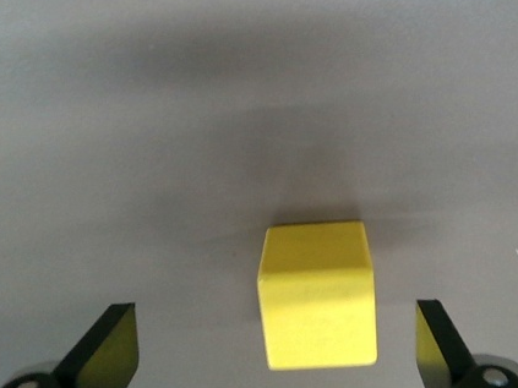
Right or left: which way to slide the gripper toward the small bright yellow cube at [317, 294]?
right

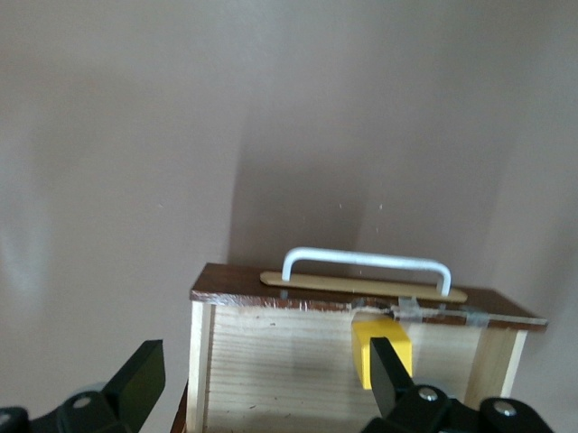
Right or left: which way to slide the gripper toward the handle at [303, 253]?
right

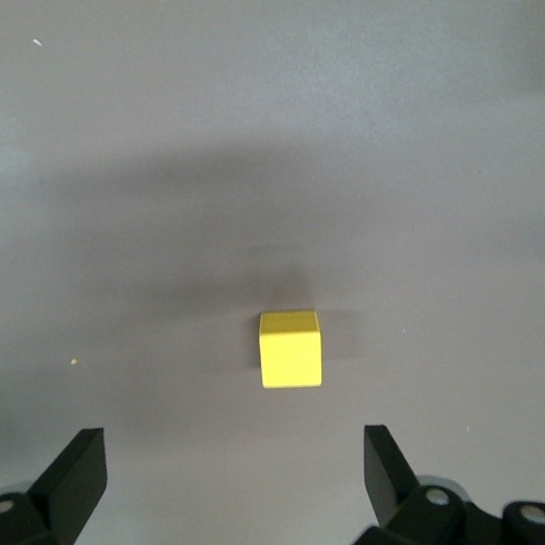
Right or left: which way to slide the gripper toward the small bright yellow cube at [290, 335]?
right

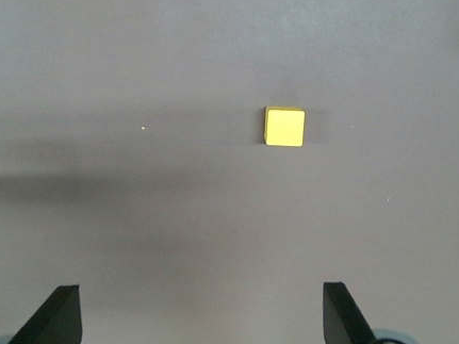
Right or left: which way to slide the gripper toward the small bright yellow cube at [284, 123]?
right

